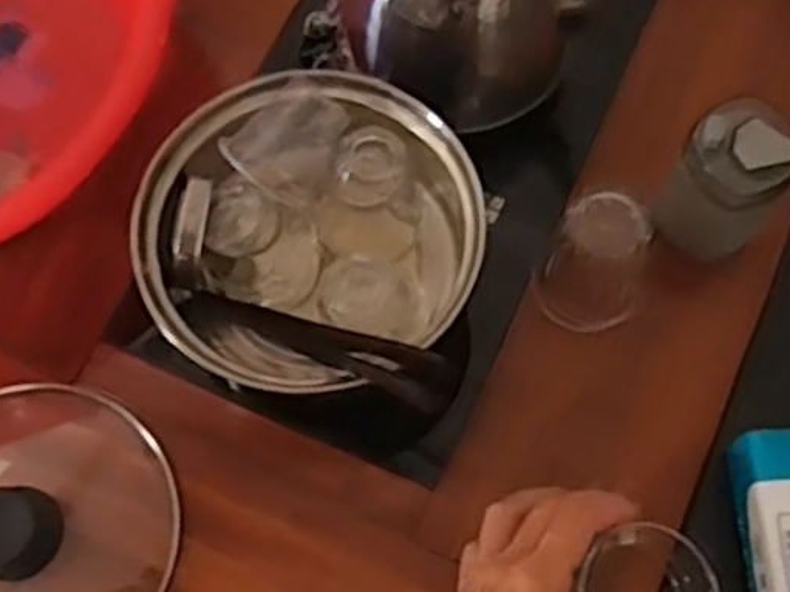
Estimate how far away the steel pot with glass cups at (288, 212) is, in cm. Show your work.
Edges: (130, 228), (489, 228)
True span ≈ 18.0 cm
Apparent span = 489 − 130 = 359 px
Focal length ≈ 1010 px
Distance from the camera = focal length × true span / apparent span = 1010 × 18.0 / 359 = 50.6 cm
